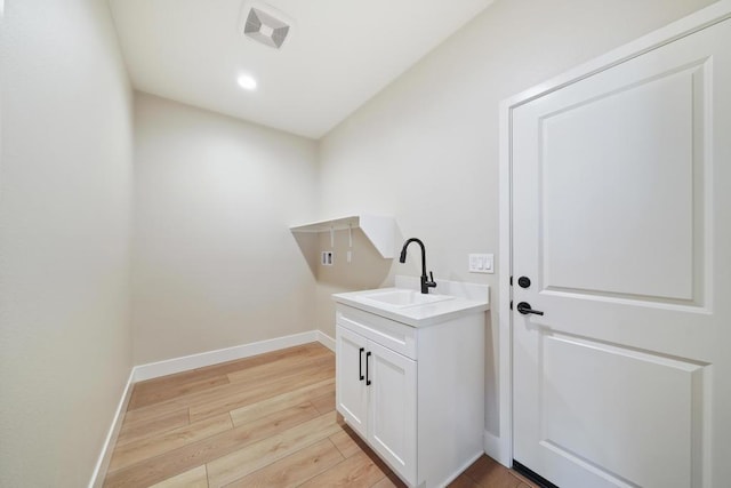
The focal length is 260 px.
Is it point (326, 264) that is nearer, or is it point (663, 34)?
point (663, 34)

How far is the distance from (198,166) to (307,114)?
124cm

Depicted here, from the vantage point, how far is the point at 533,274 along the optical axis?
1.36 metres

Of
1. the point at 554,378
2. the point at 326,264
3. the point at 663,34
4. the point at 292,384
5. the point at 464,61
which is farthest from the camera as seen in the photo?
the point at 326,264

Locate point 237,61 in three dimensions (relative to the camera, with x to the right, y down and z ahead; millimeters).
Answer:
(-984, -1400, 2008)

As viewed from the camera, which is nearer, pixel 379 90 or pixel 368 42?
pixel 368 42

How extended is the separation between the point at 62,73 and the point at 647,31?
7.37 feet

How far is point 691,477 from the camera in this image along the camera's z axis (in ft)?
3.12

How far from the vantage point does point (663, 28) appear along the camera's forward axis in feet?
3.31

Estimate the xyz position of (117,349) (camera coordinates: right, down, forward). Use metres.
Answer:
(-1.64, 0.69, 1.73)

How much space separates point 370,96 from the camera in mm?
2500

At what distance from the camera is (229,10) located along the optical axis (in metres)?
1.59

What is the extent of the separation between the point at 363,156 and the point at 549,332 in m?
2.08

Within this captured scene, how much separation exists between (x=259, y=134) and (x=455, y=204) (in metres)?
2.41

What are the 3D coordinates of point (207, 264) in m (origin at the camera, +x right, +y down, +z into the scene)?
(-1.63, 0.21, 2.69)

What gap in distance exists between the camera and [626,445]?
1.08 meters

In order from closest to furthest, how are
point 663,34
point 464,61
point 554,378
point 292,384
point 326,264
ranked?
1. point 663,34
2. point 554,378
3. point 464,61
4. point 292,384
5. point 326,264

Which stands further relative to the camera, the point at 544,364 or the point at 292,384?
the point at 292,384

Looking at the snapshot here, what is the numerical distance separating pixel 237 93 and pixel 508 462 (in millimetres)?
3374

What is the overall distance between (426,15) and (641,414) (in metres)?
2.30

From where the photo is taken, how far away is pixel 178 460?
1.49m

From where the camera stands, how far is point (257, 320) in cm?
296

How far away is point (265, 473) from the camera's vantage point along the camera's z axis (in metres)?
1.39
